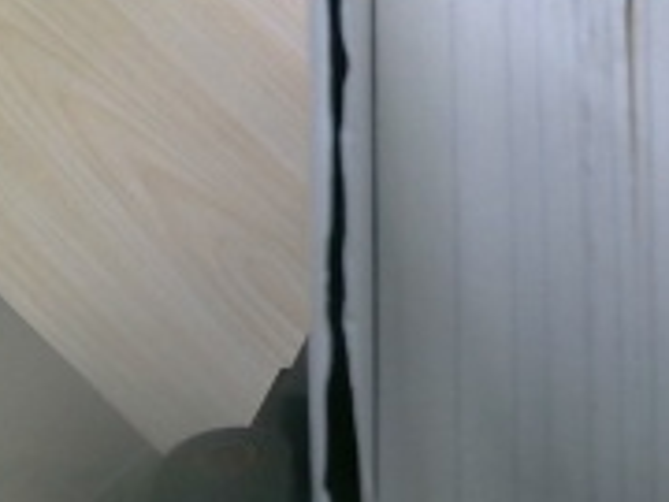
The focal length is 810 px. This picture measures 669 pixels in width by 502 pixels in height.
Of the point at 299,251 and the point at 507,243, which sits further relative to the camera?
the point at 299,251

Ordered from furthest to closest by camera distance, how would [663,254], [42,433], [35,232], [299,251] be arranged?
1. [42,433]
2. [35,232]
3. [299,251]
4. [663,254]

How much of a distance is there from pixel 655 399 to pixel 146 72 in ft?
0.923

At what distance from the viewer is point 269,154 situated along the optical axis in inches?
11.93

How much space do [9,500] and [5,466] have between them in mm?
15

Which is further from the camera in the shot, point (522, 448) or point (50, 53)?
point (50, 53)

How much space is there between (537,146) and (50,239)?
11.19 inches

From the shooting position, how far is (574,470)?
6.3 centimetres

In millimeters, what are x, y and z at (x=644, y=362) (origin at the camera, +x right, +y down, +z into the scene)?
(25, 9, 62)

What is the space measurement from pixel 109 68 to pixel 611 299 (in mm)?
285

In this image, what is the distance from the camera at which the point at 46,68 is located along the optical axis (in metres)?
0.326

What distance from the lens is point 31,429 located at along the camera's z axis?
401 mm

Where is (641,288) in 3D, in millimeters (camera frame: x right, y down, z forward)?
(25, 3, 62)

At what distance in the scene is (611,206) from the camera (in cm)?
6.3

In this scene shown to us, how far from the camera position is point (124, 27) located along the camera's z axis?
1.046 ft

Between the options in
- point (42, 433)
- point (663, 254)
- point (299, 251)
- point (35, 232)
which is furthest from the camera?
point (42, 433)

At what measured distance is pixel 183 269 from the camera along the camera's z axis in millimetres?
309

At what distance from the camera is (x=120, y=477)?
0.412 metres

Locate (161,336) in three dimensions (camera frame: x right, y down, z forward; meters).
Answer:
(-0.061, 0.031, 0.310)

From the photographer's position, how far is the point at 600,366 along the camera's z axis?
63 millimetres

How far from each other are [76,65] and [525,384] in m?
0.291

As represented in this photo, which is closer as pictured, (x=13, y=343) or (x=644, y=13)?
(x=644, y=13)
